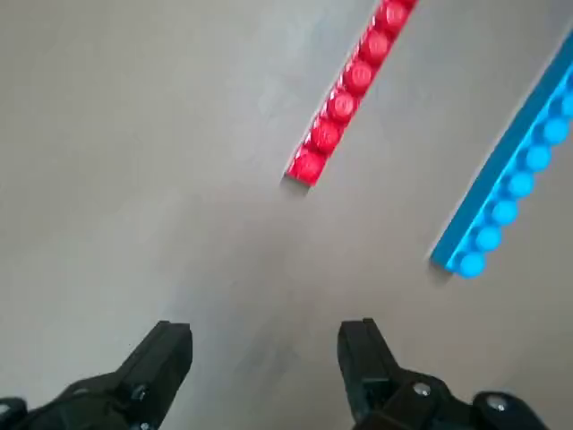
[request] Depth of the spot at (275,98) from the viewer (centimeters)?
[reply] About 36.6 centimeters.
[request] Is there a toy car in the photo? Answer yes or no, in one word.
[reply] No
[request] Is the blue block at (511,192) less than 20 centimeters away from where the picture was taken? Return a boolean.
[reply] false
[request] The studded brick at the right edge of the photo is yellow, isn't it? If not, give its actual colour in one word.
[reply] Blue
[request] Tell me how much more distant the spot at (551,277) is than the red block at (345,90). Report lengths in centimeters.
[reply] I'd say 8.8 centimeters.
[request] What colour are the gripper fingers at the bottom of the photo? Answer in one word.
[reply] Black
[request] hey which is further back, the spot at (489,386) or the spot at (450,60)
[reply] the spot at (489,386)
